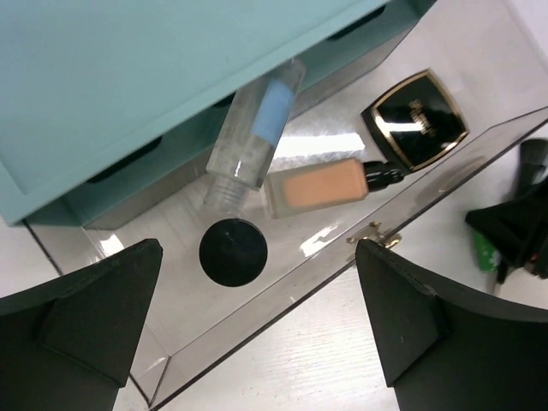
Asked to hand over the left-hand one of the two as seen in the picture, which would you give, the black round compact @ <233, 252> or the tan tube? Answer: The black round compact
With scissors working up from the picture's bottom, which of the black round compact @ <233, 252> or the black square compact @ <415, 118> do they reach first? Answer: The black round compact
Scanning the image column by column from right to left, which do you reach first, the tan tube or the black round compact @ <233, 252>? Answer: The tan tube
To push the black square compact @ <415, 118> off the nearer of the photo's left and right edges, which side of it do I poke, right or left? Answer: Left
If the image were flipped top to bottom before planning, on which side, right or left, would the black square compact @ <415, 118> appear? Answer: Right
